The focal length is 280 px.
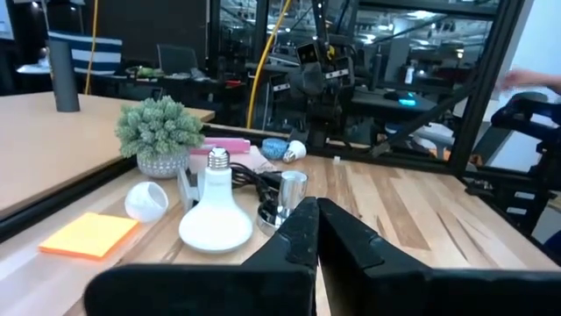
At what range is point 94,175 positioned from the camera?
47.8cm

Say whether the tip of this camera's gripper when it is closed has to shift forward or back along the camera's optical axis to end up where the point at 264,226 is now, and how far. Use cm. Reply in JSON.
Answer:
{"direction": "forward", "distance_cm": 29.7}

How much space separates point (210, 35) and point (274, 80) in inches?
112.61

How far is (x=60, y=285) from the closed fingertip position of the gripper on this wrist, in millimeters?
313

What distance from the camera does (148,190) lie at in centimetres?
40.3

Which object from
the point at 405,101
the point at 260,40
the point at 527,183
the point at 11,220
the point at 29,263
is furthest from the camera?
the point at 260,40

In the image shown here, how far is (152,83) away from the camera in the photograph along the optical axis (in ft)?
6.934

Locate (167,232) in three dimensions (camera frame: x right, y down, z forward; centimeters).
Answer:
(-15.6, 9.6, 38.3)

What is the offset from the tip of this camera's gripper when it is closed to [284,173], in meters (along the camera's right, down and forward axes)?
(-0.008, -0.001, 0.303)

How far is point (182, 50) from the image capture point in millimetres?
3135

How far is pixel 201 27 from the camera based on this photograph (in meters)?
3.116

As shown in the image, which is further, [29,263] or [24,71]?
[24,71]

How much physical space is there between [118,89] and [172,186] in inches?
84.30

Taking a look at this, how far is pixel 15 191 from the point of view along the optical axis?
1.467ft

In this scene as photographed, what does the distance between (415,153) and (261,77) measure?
2.206 feet

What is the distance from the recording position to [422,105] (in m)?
1.076

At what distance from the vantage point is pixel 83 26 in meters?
3.382

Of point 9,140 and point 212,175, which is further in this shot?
point 9,140

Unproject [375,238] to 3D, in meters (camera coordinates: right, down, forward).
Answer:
(0.023, 0.019, 0.071)

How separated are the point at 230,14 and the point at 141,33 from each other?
1029 mm

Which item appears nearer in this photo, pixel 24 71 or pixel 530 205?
pixel 530 205

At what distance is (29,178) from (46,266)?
275 millimetres

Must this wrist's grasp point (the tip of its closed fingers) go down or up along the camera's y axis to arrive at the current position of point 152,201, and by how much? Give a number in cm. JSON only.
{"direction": "down", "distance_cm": 3.7}

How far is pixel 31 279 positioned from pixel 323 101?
60.1 cm

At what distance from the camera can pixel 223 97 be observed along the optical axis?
2.392 meters

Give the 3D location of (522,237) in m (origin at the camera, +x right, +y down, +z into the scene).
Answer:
(0.397, 0.126, 0.464)

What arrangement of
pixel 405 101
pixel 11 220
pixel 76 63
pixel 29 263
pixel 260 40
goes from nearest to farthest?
pixel 29 263 < pixel 11 220 < pixel 405 101 < pixel 260 40 < pixel 76 63
